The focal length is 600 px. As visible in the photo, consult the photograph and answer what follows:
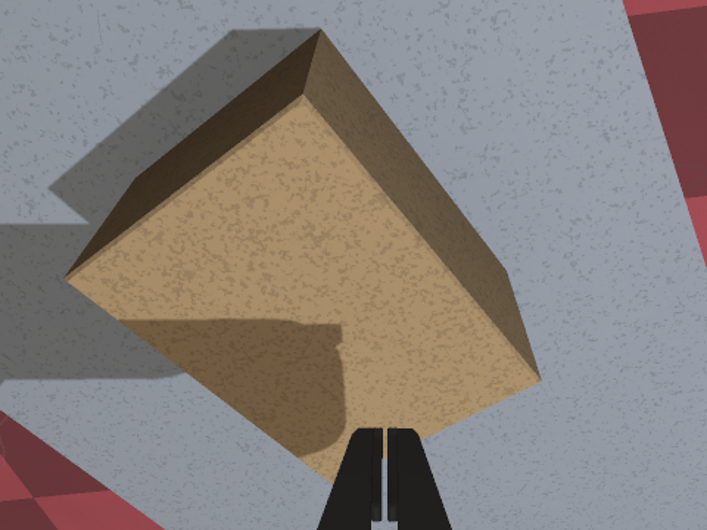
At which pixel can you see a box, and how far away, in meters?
[311, 268], 0.124 meters

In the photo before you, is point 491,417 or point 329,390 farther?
point 491,417

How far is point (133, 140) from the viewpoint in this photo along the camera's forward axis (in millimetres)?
160

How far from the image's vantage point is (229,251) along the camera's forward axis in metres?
0.12

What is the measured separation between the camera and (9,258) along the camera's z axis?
0.18 meters

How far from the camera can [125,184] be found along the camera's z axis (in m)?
0.17

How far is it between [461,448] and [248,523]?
98 mm

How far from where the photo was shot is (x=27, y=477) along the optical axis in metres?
0.24

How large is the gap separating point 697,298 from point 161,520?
0.22 m

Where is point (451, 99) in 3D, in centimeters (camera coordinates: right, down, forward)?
(2.5, -4.2, 15.1)

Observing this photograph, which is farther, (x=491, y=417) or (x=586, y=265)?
(x=491, y=417)

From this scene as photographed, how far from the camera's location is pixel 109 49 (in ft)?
0.48

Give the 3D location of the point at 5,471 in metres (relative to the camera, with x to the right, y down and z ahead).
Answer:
(-0.133, 0.079, 0.240)

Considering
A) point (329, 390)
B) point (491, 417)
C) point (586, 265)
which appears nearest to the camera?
point (329, 390)

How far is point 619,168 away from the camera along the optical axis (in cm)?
16.1

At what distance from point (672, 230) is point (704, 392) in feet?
0.24

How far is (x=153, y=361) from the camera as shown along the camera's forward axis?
205 mm

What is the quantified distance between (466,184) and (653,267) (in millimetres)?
66
